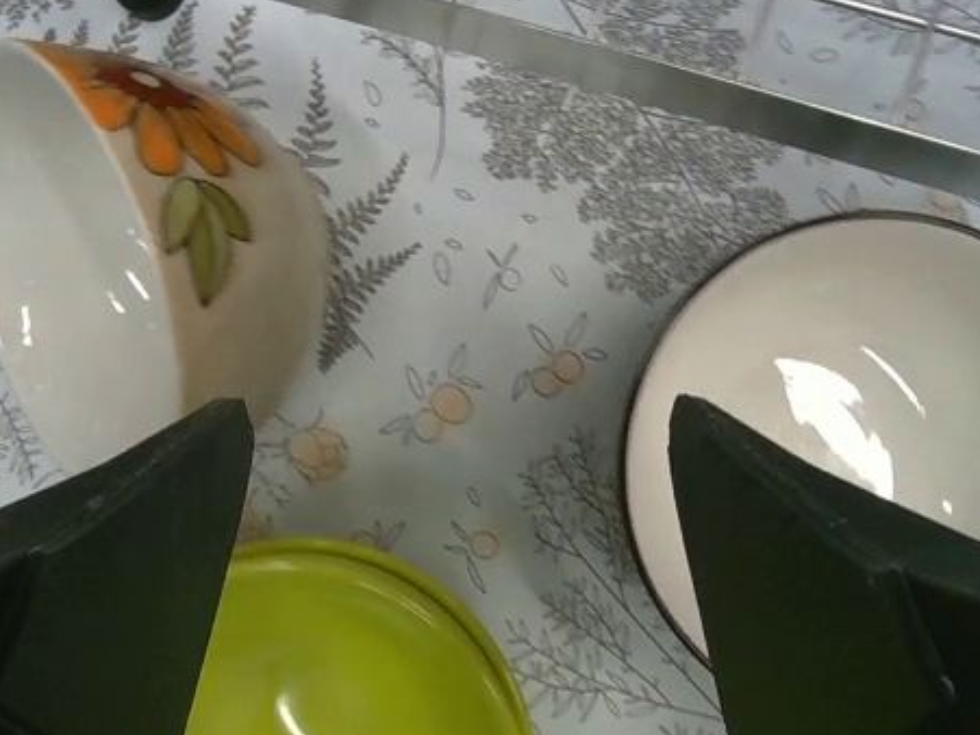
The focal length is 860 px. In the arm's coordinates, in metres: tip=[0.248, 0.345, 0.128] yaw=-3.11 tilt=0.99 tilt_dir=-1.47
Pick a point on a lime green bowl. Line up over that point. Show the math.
Lime green bowl: pixel (357, 699)
Where the gripper would land: (505, 413)
Error right in the picture ≈ -0.037 m
Error up in the picture ≈ -0.076 m
Picture right, in the arm's axes = (cos(yaw), sin(yaw)) = (cos(-3.11), sin(-3.11)) = (-1.000, -0.032)
Picture up, in the arm's axes = (-sin(yaw), cos(yaw)) = (0.032, -1.000)
Move = error right × picture right + error up × picture up = -0.037 × (-1.000, -0.032) + (-0.076) × (0.032, -1.000) = (0.035, 0.077) m
New position = tip + move = (0.248, 0.345) + (0.035, 0.077) = (0.283, 0.422) m
Length of the move = √(0.035² + 0.077²) = 0.085 m
Already lined up (within 0.02 m)? 0.085 ≥ 0.02, so no
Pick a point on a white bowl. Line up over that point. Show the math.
White bowl: pixel (902, 351)
Where the gripper would land: (505, 413)
Error right in the picture ≈ 0.106 m
Error up in the picture ≈ 0.016 m
Picture right, in the arm's axes = (cos(yaw), sin(yaw)) = (cos(-3.11), sin(-3.11)) = (-1.000, -0.032)
Picture up, in the arm's axes = (-sin(yaw), cos(yaw)) = (0.032, -1.000)
Move = error right × picture right + error up × picture up = 0.106 × (-1.000, -0.032) + 0.016 × (0.032, -1.000) = (-0.105, -0.019) m
New position = tip + move = (0.248, 0.345) + (-0.105, -0.019) = (0.143, 0.326) m
Length of the move = √((-0.105)² + (-0.019)²) = 0.107 m
Already lined up (within 0.02 m)? 0.107 ≥ 0.02, so no
